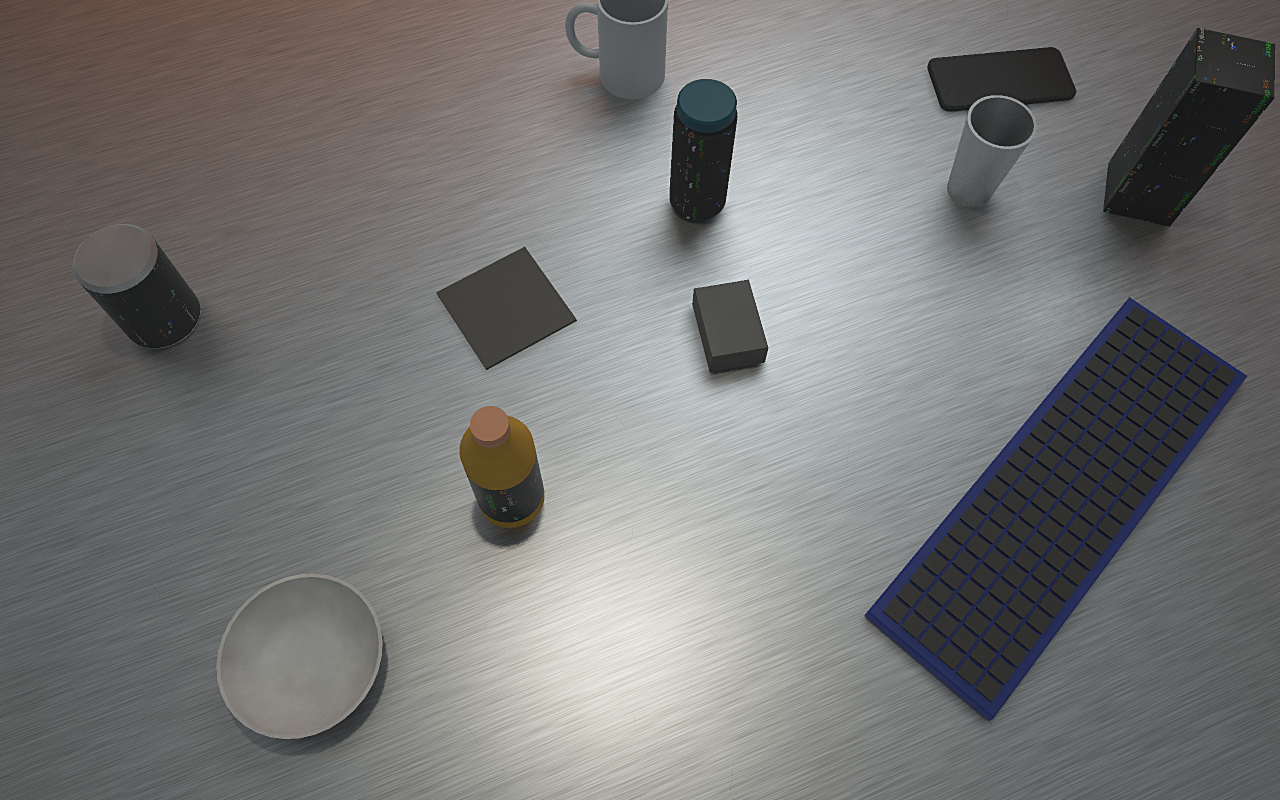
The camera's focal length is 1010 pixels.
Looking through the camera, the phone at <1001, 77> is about 113.7 centimetres away.
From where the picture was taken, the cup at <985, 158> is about 98.8 centimetres away.
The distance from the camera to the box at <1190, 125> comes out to 93.7 centimetres.
